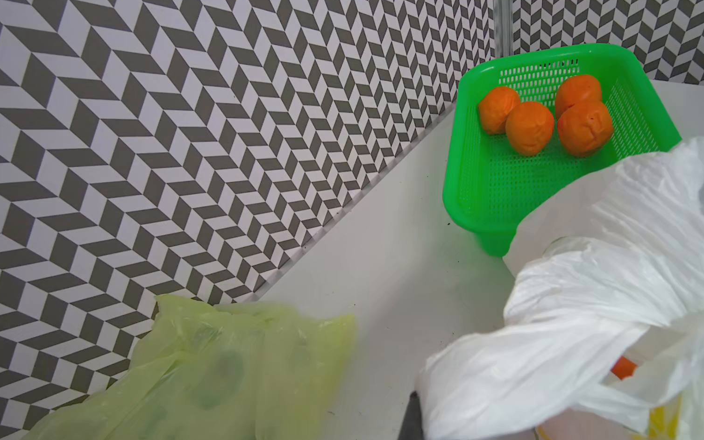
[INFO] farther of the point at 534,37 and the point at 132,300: the point at 534,37
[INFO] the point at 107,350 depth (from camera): 44.8 cm
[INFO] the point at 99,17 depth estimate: 34.1 cm
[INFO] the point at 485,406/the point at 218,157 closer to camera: the point at 485,406
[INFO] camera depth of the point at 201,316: 44.1 cm
